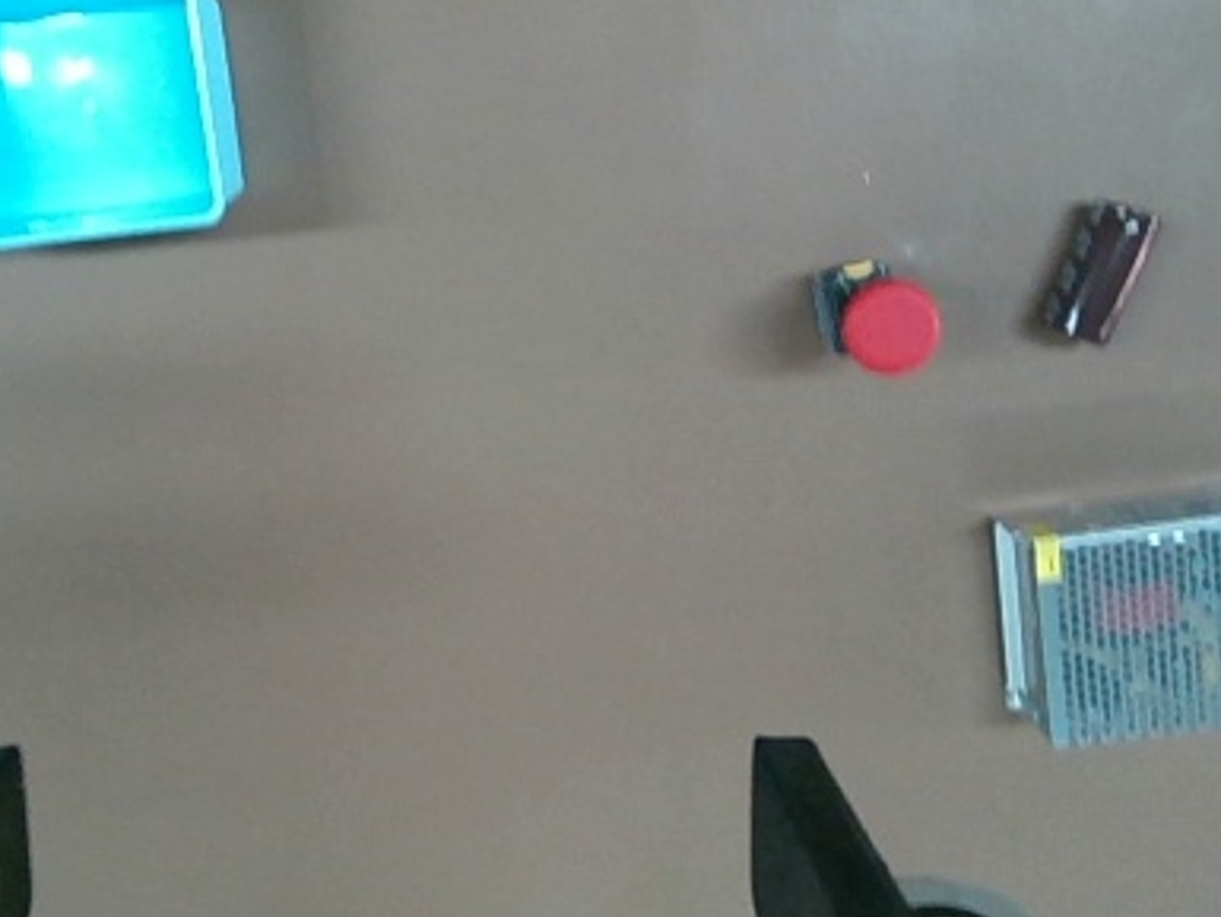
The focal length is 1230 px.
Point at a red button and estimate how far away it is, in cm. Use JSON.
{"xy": [889, 322], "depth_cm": 49.0}
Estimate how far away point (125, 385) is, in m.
0.58
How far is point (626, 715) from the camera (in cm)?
59.7
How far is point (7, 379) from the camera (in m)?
0.58
